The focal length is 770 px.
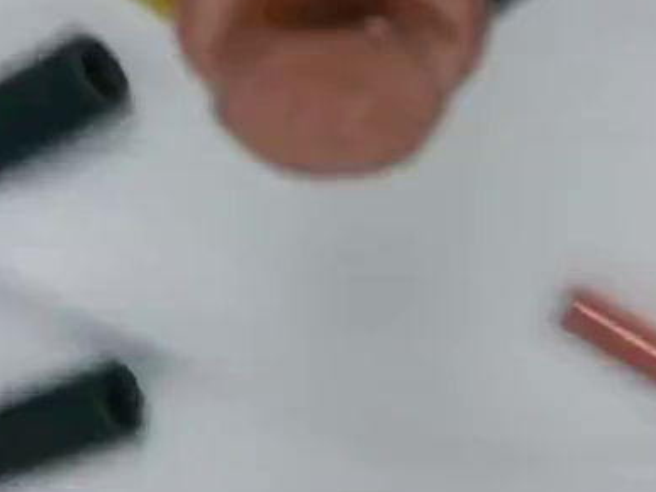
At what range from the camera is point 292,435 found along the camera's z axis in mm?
271

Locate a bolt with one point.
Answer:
(333, 39)

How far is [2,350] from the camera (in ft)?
0.904

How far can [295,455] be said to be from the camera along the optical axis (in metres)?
0.269

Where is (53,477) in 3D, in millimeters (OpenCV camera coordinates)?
(-90, 76, 262)

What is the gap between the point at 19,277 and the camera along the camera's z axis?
28.5 cm

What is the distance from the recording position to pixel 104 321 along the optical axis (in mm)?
282

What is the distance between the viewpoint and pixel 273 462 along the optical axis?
267 mm

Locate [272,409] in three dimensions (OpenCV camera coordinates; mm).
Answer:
(-19, 57, 273)

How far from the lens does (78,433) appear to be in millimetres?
249

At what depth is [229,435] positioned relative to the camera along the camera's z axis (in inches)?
10.62
